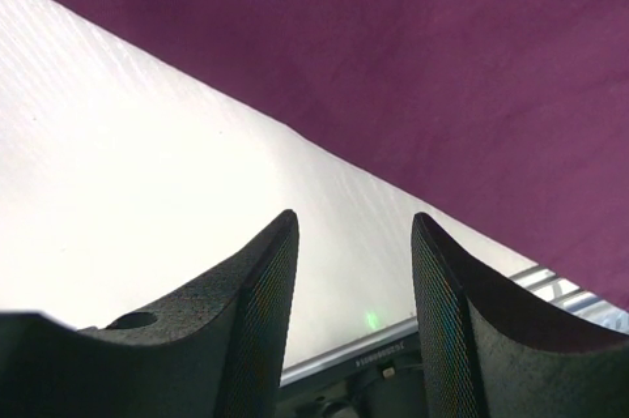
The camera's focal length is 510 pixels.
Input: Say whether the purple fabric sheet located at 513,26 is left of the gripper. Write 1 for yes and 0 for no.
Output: 0
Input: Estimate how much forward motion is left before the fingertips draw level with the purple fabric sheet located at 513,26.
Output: 9.5 cm.
